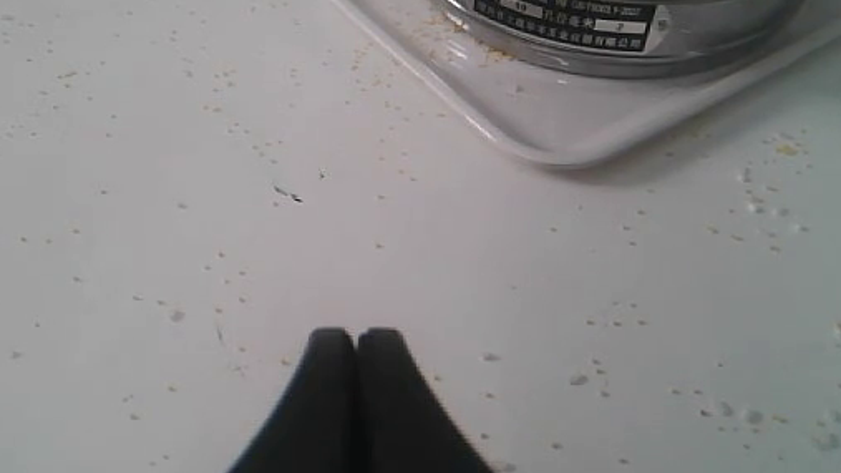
Operator: I'm the arm. In my wrist camera, how far is the small dark label at (538, 12) above or below where I'm pointing?
Robot: up by 1.4 centimetres
Operator: if the hand moves 60 centimetres straight ahead, does it still fall short of the small dark label at (538, 12)
a: Yes b: No
Robot: b
Operator: Please say if the small dark label at (538, 12) is on the left or right of the tool.
a: right b: left
Robot: a
Operator: quick check: the white tray at (549, 117) left or right of the tool tip
a: right b: left
Robot: a
Operator: Robot, how far forward along the tool axis is the white tray at (549, 117) from your fingertips?
a: 57.7 centimetres b: 23.0 centimetres c: 36.5 centimetres d: 91.4 centimetres
Robot: b
